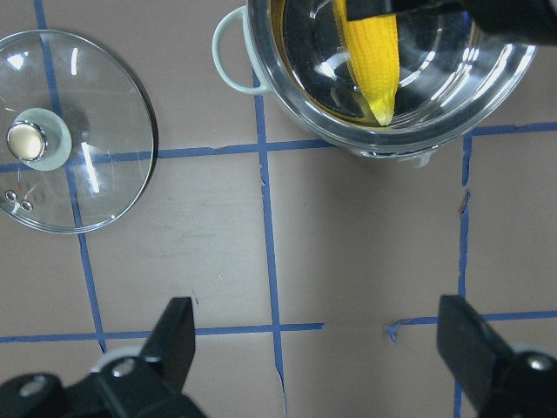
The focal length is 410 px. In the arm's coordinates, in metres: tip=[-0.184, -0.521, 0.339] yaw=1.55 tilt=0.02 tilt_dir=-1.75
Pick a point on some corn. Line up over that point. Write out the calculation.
Corn: at (370, 38)
Where the gripper would land: (306, 182)
Offset right in the image ≈ 0.059 m
Offset up in the image ≈ 0.144 m
Image right, in the arm's axes = (cos(yaw), sin(yaw)) = (cos(1.55), sin(1.55)) = (0.021, 1.000)
Image up, in the arm's axes = (-sin(yaw), cos(yaw)) = (-1.000, 0.021)
Move = offset right × image right + offset up × image up = 0.059 × (0.021, 1.000) + 0.144 × (-1.000, 0.021) = (-0.143, 0.062) m
Target = tip + move = (-0.184, -0.521) + (-0.143, 0.062) = (-0.327, -0.459) m
Length of the move = √((-0.143)² + 0.062²) = 0.156 m
Lined up before moving (within 0.02 m)? 0.156 ≥ 0.02, so no
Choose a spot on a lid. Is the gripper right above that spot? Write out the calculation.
Lid: at (78, 128)
Where the gripper would land: (306, 182)
Offset right in the image ≈ -0.272 m
Offset up in the image ≈ 0.070 m
Image right, in the arm's axes = (cos(yaw), sin(yaw)) = (cos(1.55), sin(1.55)) = (0.021, 1.000)
Image up, in the arm's axes = (-sin(yaw), cos(yaw)) = (-1.000, 0.021)
Move = offset right × image right + offset up × image up = -0.272 × (0.021, 1.000) + 0.070 × (-1.000, 0.021) = (-0.076, -0.271) m
Target = tip + move = (-0.184, -0.521) + (-0.076, -0.271) = (-0.260, -0.792) m
Length of the move = √((-0.076)² + (-0.271)²) = 0.281 m
Lined up (within 0.02 m)? 0.281 ≥ 0.02, so no
